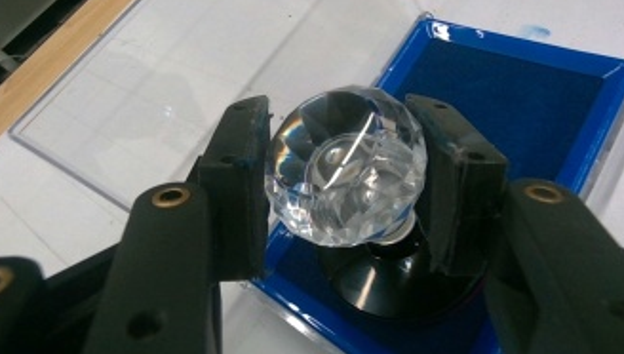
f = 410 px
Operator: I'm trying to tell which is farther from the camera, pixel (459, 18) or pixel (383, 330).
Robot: pixel (459, 18)
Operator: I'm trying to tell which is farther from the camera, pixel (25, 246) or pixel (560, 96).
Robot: pixel (25, 246)
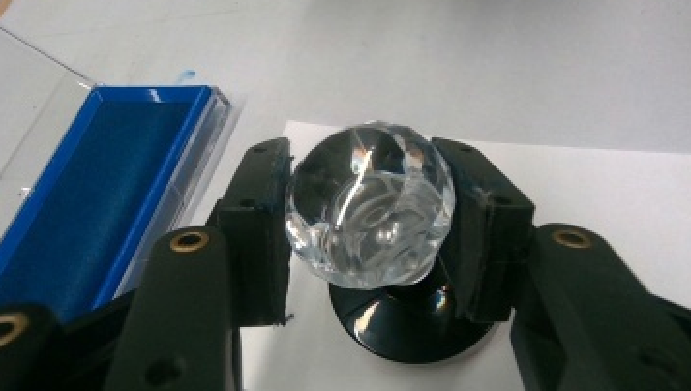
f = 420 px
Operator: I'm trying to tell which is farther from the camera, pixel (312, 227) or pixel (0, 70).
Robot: pixel (0, 70)
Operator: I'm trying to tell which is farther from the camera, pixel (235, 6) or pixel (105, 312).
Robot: pixel (235, 6)
